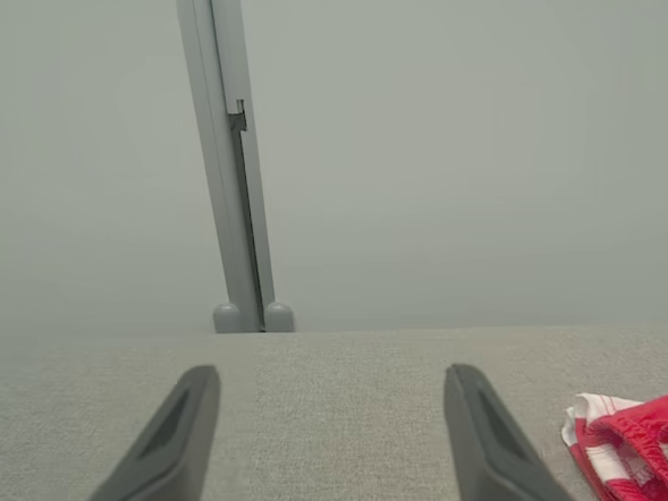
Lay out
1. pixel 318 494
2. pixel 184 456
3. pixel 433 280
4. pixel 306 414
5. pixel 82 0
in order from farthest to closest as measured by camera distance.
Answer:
1. pixel 433 280
2. pixel 82 0
3. pixel 306 414
4. pixel 318 494
5. pixel 184 456

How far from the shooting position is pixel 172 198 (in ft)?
2.405

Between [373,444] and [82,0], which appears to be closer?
[373,444]

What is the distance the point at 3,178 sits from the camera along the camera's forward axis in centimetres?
73.0

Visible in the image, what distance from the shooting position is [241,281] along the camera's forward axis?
2.547 ft

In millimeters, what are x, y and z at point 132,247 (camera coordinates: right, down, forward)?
(-276, -3, 759)

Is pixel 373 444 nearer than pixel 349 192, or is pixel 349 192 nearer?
pixel 373 444

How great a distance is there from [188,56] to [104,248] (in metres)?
0.279

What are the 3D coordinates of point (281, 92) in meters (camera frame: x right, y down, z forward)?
(-0.062, -0.180, 0.675)

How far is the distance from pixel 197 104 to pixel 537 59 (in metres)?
0.388

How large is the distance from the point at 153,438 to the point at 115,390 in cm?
31.5

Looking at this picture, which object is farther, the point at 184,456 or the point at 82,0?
the point at 82,0

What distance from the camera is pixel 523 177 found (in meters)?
0.696

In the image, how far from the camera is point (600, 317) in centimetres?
76.1

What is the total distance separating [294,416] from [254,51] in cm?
46.9

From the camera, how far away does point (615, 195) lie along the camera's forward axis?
700 mm

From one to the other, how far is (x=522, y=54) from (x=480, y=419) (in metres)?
0.636

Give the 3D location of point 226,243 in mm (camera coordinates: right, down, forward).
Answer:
(-147, -8, 756)

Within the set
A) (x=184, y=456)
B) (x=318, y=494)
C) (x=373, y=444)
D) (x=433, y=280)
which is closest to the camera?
(x=184, y=456)

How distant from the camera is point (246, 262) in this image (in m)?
0.770

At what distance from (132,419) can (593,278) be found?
0.625 meters

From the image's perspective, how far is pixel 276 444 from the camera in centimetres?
29.8

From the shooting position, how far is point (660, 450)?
9.82 inches
